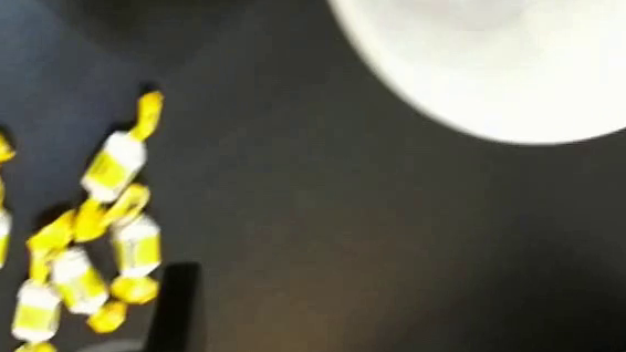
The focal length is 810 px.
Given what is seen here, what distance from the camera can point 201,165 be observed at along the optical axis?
1.019 feet

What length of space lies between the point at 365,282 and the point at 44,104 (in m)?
0.157

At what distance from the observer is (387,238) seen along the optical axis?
352mm

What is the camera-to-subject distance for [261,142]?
0.314m

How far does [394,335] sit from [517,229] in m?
0.074

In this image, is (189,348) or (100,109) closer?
(189,348)

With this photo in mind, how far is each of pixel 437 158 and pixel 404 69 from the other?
0.115m

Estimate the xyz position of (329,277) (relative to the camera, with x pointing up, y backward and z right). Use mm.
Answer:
(-44, -352, 7)

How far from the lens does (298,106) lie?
12.30 inches

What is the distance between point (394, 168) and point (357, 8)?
12.8 centimetres

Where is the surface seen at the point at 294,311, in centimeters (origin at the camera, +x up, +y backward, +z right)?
(-6.0, -35.4, -0.8)

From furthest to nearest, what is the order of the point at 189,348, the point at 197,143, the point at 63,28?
the point at 197,143 → the point at 63,28 → the point at 189,348

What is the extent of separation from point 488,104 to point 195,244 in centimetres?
13.4

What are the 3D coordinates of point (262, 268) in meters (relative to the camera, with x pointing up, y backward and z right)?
(-0.039, -0.339, -0.021)

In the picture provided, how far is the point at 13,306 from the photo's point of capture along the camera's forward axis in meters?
0.312

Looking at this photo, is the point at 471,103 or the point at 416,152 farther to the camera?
the point at 416,152

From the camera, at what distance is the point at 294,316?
1.166 ft

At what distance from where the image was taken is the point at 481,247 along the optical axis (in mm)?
369

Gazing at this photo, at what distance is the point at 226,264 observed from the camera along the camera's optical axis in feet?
1.093

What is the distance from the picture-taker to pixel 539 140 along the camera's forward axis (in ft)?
0.834

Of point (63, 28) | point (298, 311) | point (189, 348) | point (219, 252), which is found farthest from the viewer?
point (298, 311)

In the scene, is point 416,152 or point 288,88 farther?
point 416,152

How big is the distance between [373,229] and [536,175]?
0.077 meters
